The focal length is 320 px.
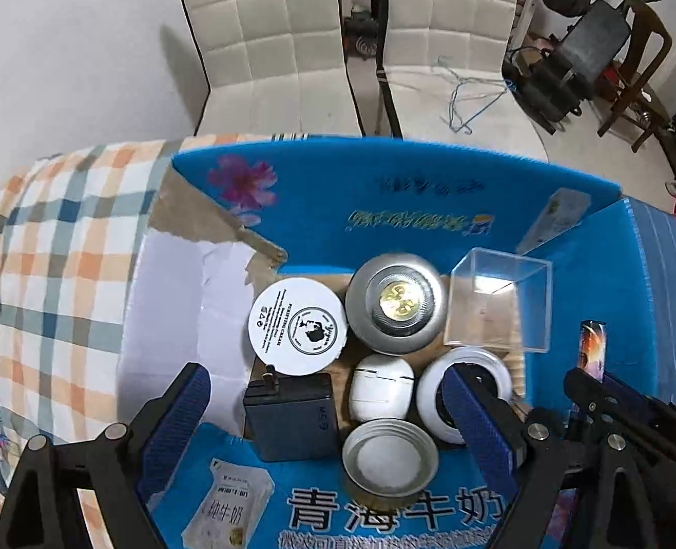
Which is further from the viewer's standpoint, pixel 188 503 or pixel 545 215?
pixel 545 215

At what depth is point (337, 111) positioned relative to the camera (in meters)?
0.68

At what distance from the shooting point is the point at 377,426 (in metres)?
0.20

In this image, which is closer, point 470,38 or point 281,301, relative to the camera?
point 281,301

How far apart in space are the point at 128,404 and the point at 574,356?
303 millimetres

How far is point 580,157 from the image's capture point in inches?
45.68

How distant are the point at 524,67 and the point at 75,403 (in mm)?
2059

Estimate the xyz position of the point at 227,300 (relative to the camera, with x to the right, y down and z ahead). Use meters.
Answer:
(-0.081, 0.019, 0.219)

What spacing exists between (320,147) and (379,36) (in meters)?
0.77

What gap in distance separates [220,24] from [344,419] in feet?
2.89

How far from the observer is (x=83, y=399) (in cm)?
22.1

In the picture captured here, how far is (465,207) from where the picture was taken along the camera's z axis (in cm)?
19.6

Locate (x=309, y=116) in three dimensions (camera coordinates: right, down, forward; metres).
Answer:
(-0.065, -0.379, 0.685)

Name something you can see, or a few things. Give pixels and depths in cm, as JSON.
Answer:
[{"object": "white cream jar", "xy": [297, 333], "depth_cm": 20.2}, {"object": "black charger", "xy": [292, 415], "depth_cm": 17.9}, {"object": "checked cloth", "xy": [56, 261], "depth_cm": 25.9}, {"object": "white egg-shaped case", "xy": [382, 387], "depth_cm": 21.0}, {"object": "white round jar", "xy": [429, 398], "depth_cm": 20.2}, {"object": "open blue carton", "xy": [425, 195], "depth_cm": 19.1}]

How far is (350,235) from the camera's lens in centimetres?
22.4

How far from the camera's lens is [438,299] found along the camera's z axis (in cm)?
19.8

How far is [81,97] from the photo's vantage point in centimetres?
43.2

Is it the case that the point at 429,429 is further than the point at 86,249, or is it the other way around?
the point at 86,249
